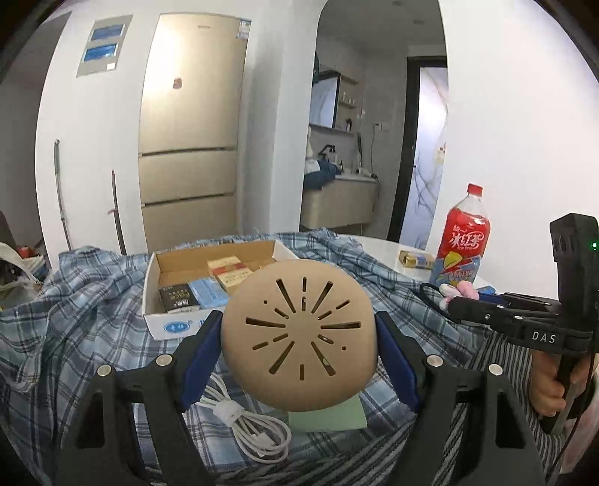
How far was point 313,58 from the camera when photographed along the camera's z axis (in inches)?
44.51

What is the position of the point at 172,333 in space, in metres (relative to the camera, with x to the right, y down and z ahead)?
(-0.149, 0.095, 0.228)

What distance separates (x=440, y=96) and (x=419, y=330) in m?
2.121

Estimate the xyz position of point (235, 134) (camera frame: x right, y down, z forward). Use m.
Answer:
(-0.332, -0.611, 1.049)

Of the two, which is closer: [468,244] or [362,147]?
[468,244]

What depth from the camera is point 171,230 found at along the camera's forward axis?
105.2 centimetres

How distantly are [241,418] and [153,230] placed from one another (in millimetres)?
1115

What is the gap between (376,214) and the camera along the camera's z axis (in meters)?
2.218

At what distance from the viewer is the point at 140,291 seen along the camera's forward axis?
0.305 metres

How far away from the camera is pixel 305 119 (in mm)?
1317

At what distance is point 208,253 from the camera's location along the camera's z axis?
0.396 m

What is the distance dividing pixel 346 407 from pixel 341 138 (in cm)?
228.0

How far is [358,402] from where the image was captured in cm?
17.8

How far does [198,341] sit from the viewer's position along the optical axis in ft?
0.279

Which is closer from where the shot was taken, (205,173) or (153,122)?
(153,122)

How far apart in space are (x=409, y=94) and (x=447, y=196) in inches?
69.20

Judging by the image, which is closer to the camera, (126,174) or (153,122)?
(153,122)
